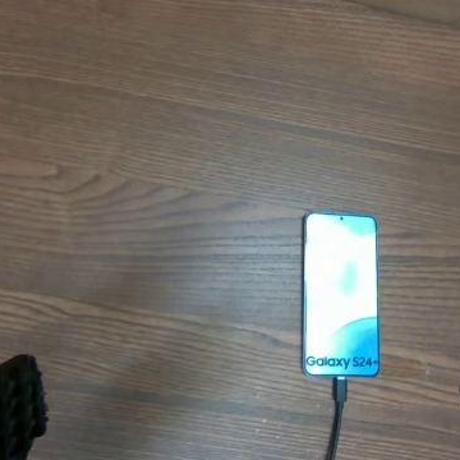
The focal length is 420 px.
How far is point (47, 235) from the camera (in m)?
0.385
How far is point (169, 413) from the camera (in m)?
0.374
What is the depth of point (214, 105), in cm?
42.8
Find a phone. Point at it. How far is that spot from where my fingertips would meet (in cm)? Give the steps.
Where the fingertips would meet: at (238, 377), depth ≈ 9.5 cm
Phone: at (341, 323), depth ≈ 39.9 cm
Forward = object depth - fingertip depth = 39.9 - 9.5 = 30.4 cm
Right of the fingertips ≈ 9.6 cm
Down from the fingertips ≈ 5.6 cm
Total distance = √(forward² + right² + down²) = √(30.4² + 9.6² + 5.6²) = 32.4 cm
